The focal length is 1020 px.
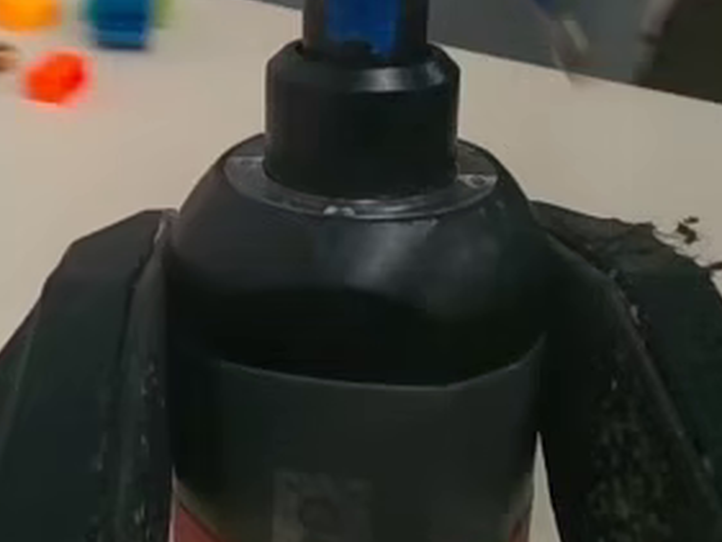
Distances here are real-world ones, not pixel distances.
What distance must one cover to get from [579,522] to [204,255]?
36 mm

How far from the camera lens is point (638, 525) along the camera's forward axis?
0.242ft

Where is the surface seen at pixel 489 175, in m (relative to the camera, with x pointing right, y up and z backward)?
(0.010, 0.008, -0.086)

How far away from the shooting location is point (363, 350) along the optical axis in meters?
0.077

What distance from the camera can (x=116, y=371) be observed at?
0.072 meters

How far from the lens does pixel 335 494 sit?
0.082 meters

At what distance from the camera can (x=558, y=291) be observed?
0.085m

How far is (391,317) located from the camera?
0.076m

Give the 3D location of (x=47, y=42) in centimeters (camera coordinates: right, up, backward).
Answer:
(-18.2, 13.2, -57.3)

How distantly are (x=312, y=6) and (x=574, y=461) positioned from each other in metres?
0.041

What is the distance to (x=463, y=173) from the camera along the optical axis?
0.086 metres

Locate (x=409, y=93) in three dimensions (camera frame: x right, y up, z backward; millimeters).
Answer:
(4, 14, -78)

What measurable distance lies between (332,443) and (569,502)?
20 millimetres

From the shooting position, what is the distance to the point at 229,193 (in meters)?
0.083

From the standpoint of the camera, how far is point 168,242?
8.8 centimetres

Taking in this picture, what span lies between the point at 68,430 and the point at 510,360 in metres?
0.034

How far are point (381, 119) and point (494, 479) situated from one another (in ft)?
0.100

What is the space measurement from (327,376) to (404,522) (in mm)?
14
